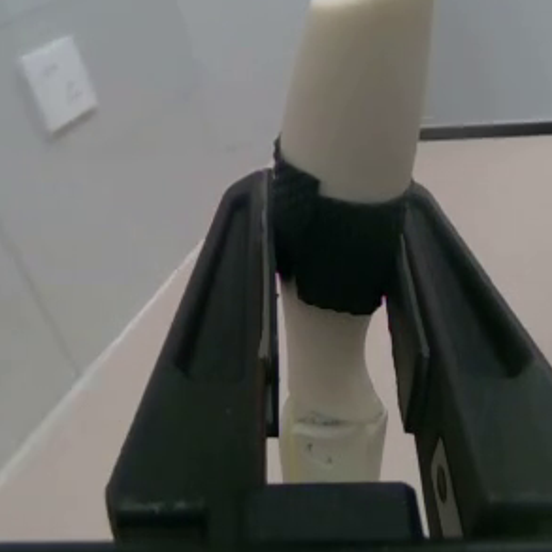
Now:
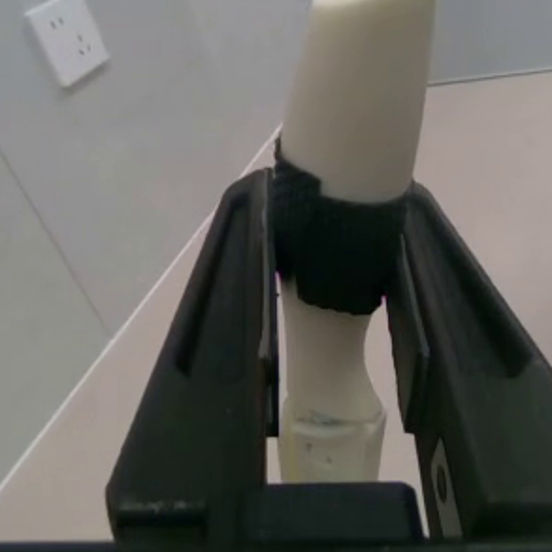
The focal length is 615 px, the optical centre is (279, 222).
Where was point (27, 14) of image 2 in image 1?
[21, 59]
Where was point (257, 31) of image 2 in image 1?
[245, 77]
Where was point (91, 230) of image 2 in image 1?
[68, 270]
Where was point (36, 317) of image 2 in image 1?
[7, 354]
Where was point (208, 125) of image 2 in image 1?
[191, 168]
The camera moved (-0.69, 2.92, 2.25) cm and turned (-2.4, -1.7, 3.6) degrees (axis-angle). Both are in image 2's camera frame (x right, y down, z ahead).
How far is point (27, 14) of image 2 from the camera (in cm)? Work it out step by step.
In image 1: (21, 59)
Lens distortion: small
With the camera's turn undone = (21, 59) rotated by (2.4, 1.7, -3.6) degrees = (29, 49)
Parallax in y = 49 − 14 = 35 px
Pixels from centre = 49 − 222 = -173 px
Depth = (focal length × move down − pixels from centre × move ahead) / parallax = (615 × 2.92 − (-173) × 2.25) / 35 = (1795.8 − (-389.25)) / 35 = 2185.05 / 35 = 62.4 cm
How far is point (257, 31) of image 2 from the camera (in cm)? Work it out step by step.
In image 1: (245, 77)
Lens distortion: small
With the camera's turn undone = (245, 77) rotated by (2.4, 1.7, -3.6) degrees = (253, 52)
Parallax in y = 52 − 31 = 21 px
Pixels from centre = 52 − 222 = -170 px
Depth = (focal length × move down − pixels from centre × move ahead) / parallax = (615 × 2.92 − (-170) × 2.25) / 21 = (1795.8 − (-382.5)) / 21 = 2178.3 / 21 = 103.7 cm
